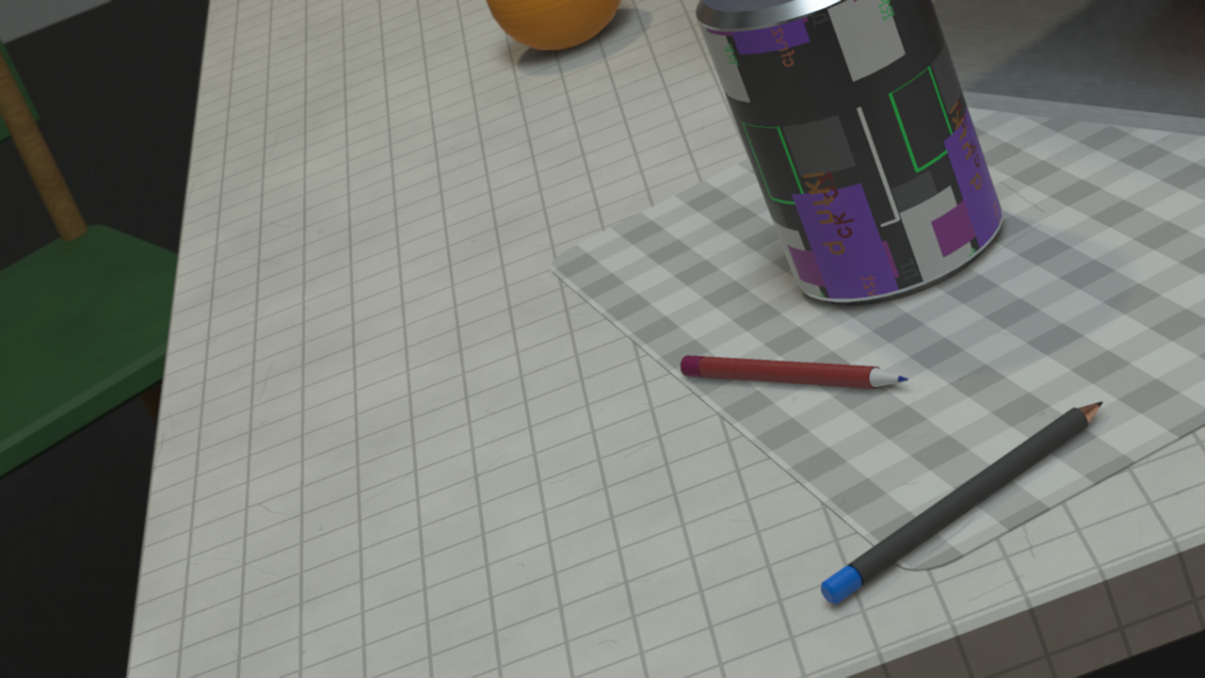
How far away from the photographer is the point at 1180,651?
7.378ft

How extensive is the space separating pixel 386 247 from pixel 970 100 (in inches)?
9.90

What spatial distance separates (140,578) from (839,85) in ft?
0.951

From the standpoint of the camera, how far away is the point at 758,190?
1.025 meters

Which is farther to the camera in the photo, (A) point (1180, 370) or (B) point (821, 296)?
(B) point (821, 296)

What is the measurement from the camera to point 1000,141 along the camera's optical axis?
38.73 inches

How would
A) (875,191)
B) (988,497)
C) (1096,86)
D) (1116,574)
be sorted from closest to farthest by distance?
(1116,574) → (988,497) → (875,191) → (1096,86)

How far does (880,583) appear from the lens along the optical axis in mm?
753

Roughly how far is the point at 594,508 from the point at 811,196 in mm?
127

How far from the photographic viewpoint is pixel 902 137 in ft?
2.873

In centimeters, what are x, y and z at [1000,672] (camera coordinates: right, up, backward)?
(10.6, -8.9, -72.7)

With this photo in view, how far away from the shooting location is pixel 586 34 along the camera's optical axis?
123.8cm

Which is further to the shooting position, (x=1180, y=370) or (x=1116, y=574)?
(x=1180, y=370)

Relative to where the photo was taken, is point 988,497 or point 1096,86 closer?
point 988,497

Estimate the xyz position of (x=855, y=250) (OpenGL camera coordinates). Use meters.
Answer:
(0.083, 0.029, -0.892)

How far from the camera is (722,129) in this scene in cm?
109.5

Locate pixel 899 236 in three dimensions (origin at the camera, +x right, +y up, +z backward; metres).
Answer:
(0.097, 0.033, -0.888)

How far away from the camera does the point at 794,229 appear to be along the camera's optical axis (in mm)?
902

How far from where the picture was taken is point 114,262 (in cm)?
262.2

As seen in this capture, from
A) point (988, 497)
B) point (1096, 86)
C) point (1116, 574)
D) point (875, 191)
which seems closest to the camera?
point (1116, 574)

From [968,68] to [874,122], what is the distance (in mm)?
177

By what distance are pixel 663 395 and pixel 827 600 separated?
0.552 ft

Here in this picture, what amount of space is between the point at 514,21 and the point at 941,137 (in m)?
0.386
